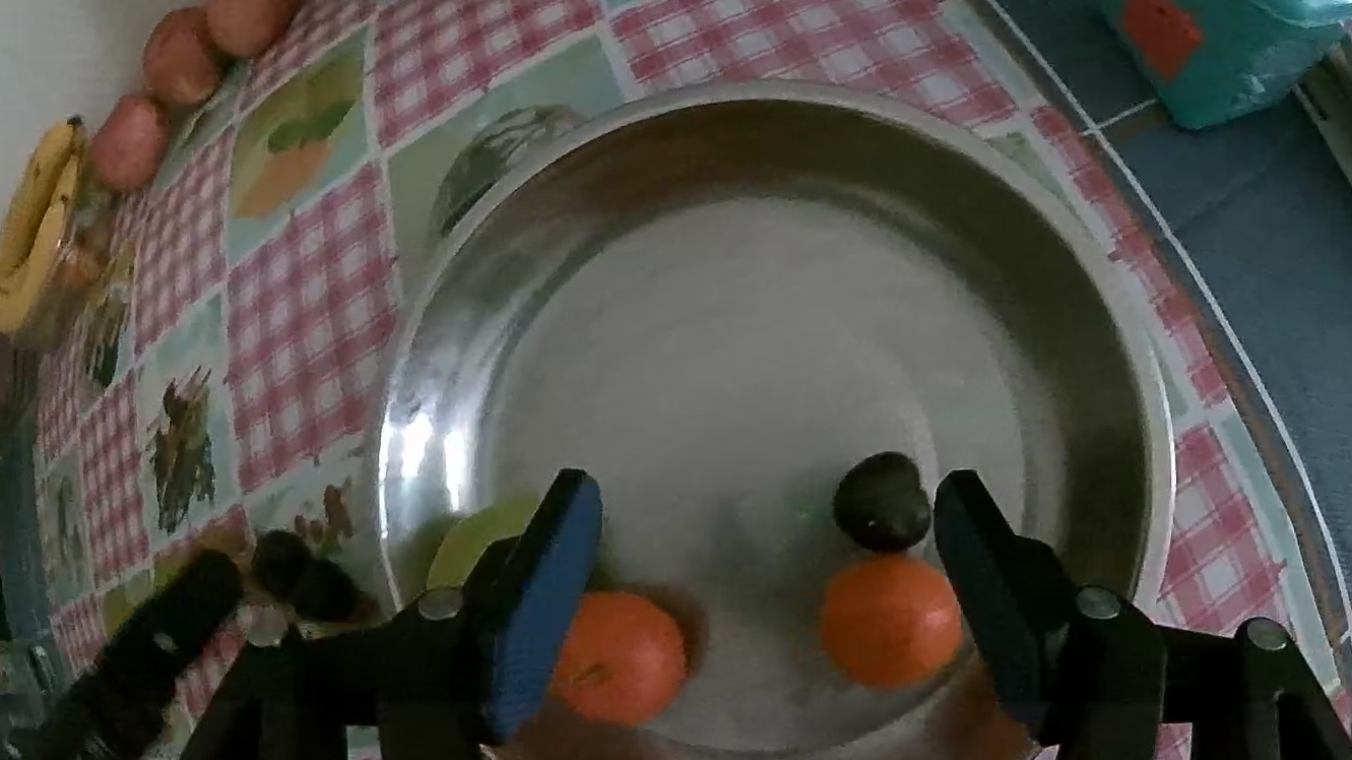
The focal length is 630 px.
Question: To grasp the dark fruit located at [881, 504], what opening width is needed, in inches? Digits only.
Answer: 1

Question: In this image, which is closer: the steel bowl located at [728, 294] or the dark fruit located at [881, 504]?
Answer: dark fruit

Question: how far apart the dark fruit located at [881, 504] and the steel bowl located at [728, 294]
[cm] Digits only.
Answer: 8

